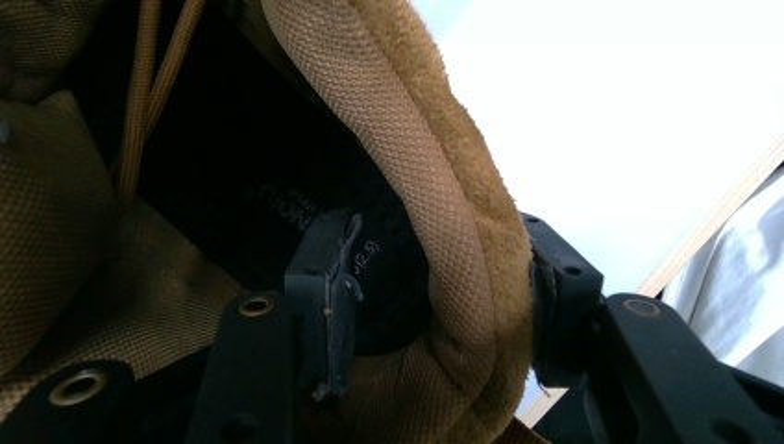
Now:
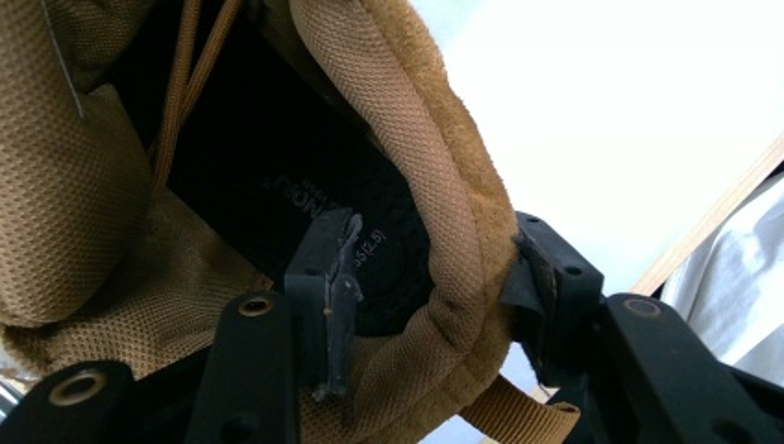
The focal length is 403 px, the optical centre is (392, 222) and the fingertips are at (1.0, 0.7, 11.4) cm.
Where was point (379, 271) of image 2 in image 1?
[374, 284]
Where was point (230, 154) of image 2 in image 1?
[209, 163]
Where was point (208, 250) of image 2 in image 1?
[186, 269]
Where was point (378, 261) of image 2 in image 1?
[372, 274]
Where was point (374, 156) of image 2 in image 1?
[366, 161]
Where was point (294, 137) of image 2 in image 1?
[279, 143]
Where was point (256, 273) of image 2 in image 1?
[240, 291]
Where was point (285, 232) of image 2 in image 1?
[272, 245]
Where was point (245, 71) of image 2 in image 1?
[222, 71]
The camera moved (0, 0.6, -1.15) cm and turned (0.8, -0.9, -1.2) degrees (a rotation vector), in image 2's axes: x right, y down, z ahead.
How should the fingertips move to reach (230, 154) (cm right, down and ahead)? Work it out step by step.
Match in image 1: (209, 163)
Lens distortion: small
Without the rotation = (209, 163) rotated by (-0.8, 0.9, 1.2) degrees = (218, 165)
Disparity in x = 218 - 230 = -12 px
Pixels from centre = 218 - 392 = -174 px
Depth = (focal length × move right - pixels from centre × move ahead) / disparity = (403 × 0 - (-174) × (-1.15)) / (-12) = (0 - 200.1) / (-12) = -200.1 / (-12) = 16.7 cm
Right of the camera = (x - centre x) × depth / focal length = (230 - 392) × 16.7 / 403 = -6.7 cm
Down from the camera = (y - centre y) × depth / focal length = (154 - 222) × 16.7 / 403 = -2.8 cm
From the fingertips = (right, down, depth) - fingertips = (-6.7, -2.8, 16.7) - (1.0, 0.7, 11.4) = (-7.7, -3.5, 5.3) cm
Is that point where the fingertips would close? no
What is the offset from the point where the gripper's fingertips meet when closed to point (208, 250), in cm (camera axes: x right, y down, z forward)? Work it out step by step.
Match in image 1: (186, 269)
Lens distortion: small
Without the rotation = (186, 269) rotated by (-0.8, 0.9, 1.2) degrees = (193, 270)
Disparity in y = 270 - 250 = 20 px
Pixels from centre = 270 - 222 = 48 px
Depth = (focal length × move down - pixels from centre × move ahead) / disparity = (403 × 0.6 - 48 × (-1.15)) / 20 = (241.8 - (-55.2)) / 20 = 297 / 20 = 14.8 cm
Right of the camera = (x - centre x) × depth / focal length = (208 - 392) × 14.8 / 403 = -6.8 cm
Down from the camera = (y - centre y) × depth / focal length = (250 - 222) × 14.8 / 403 = 1.0 cm
From the fingertips = (right, down, depth) - fingertips = (-6.8, 1.0, 14.8) - (1.0, 0.7, 11.4) = (-7.8, 0.3, 3.4) cm
Is that point where the fingertips would close? no
